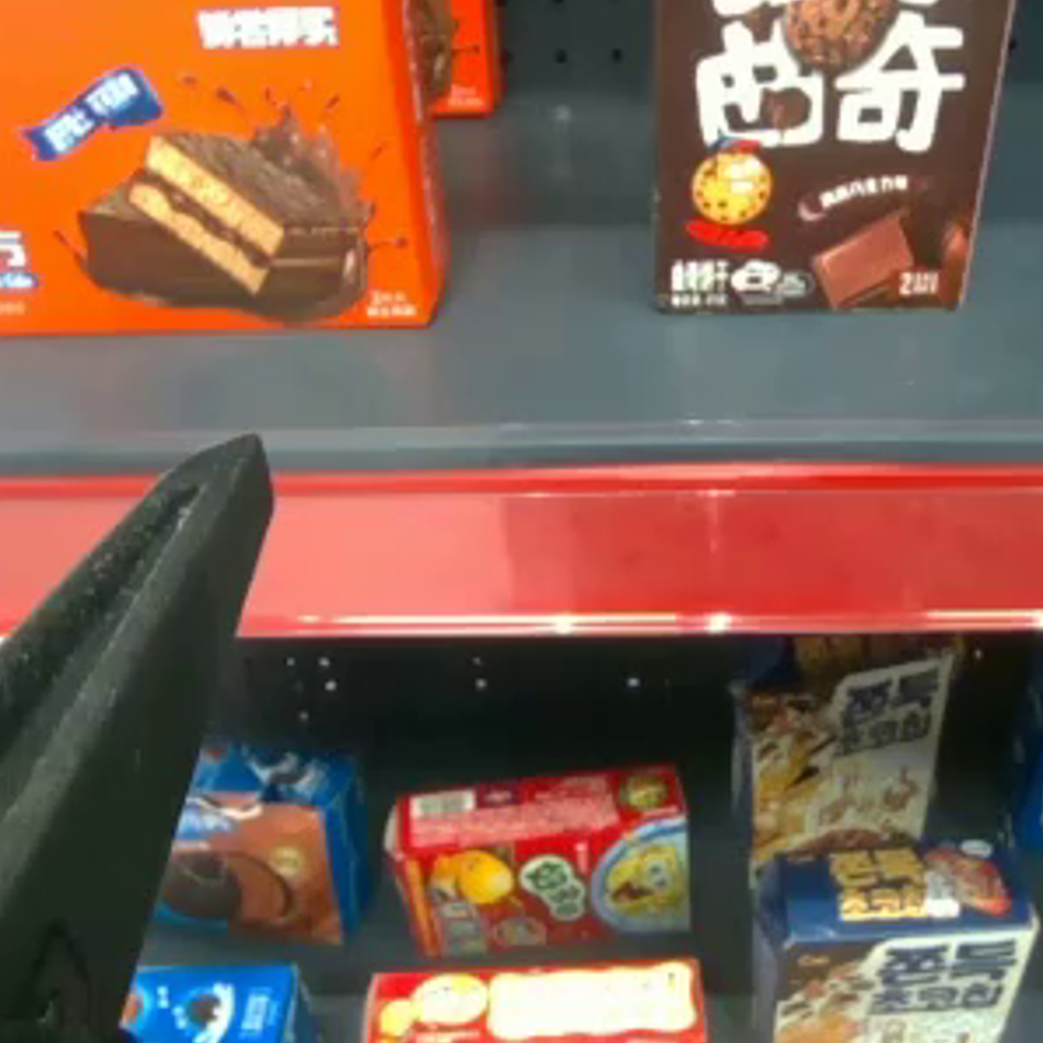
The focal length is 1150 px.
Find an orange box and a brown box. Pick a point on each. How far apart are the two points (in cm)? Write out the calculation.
Orange box: pixel (96, 134), depth ≈ 29.4 cm
Brown box: pixel (834, 12), depth ≈ 28.4 cm
Gap across the image ≈ 19.0 cm
Depth gap = 29.4 − 28.4 = 1.0 cm
Distance = √(gap across the image² + depth gap²) = √(19.0² + 1.0²) = 19.0 cm
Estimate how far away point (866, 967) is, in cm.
46.9
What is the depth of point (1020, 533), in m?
0.28
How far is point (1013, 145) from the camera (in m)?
0.45
